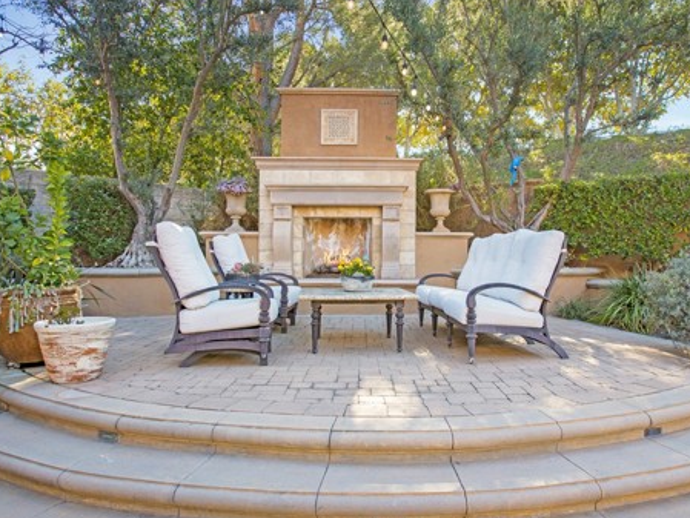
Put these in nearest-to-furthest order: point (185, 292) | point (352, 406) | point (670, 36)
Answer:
point (352, 406), point (185, 292), point (670, 36)

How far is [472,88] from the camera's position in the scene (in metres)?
6.80

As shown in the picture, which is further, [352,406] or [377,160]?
[377,160]

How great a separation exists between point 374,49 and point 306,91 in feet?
10.4

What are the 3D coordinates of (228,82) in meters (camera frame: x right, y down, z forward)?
(-1.89, -2.90, 7.36)

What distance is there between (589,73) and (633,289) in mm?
3446

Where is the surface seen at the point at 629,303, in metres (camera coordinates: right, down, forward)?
(3.44, 0.54, 5.16)

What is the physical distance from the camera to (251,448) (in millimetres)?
2303

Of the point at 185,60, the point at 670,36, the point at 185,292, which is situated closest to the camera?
the point at 185,292

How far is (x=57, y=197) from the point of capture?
3.66 meters

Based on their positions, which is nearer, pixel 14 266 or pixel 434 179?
pixel 14 266

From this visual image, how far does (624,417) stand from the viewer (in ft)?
7.76

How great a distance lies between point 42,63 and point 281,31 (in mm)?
4291

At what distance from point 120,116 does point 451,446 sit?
23.9 feet

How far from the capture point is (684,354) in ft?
12.4

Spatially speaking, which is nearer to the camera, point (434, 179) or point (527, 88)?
point (527, 88)

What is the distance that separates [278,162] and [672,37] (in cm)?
608

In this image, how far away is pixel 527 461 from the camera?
2.18 metres

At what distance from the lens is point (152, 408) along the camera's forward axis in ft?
8.59

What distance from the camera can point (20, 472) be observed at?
2.33m

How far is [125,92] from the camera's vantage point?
22.6 feet

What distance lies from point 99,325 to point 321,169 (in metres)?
4.80

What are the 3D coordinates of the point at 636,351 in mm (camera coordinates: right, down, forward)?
(2653, 834, 3891)
